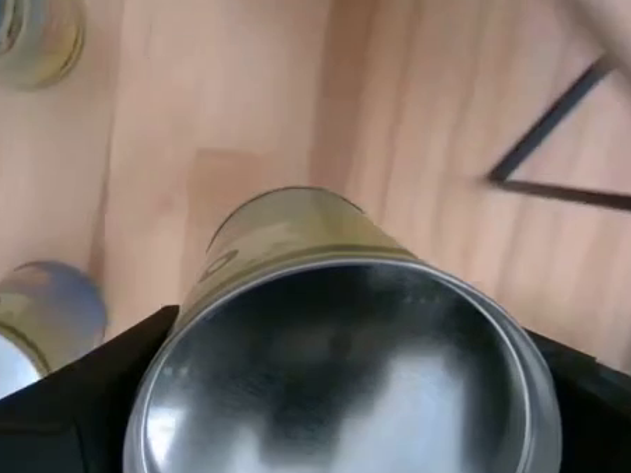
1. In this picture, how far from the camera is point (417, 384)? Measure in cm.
Roughly 8.5 cm.
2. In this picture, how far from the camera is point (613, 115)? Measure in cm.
Roughly 30.7 cm.
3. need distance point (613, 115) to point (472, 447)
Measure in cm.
Roughly 29.7 cm.
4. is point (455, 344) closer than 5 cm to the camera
No.
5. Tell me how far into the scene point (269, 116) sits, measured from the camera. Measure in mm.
Roughly 263 mm.
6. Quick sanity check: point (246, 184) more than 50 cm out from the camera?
No.
